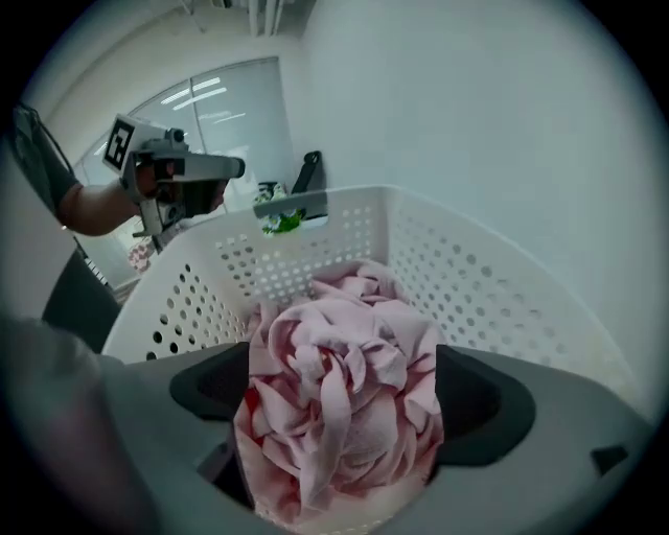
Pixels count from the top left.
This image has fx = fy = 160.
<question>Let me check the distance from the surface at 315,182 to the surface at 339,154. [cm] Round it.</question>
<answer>Looks like 90 cm.</answer>
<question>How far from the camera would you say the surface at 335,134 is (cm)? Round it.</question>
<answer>Close to 109 cm.</answer>
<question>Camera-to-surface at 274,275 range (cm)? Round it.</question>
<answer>22 cm from the camera.</answer>
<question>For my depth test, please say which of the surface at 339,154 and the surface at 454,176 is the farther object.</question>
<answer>That would be the surface at 339,154.</answer>
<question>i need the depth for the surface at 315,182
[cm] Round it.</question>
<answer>Roughly 198 cm from the viewpoint.</answer>
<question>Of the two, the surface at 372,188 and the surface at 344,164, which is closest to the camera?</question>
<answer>The surface at 372,188 is closest.</answer>
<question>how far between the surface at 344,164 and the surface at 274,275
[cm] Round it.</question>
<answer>I get 123 cm.</answer>
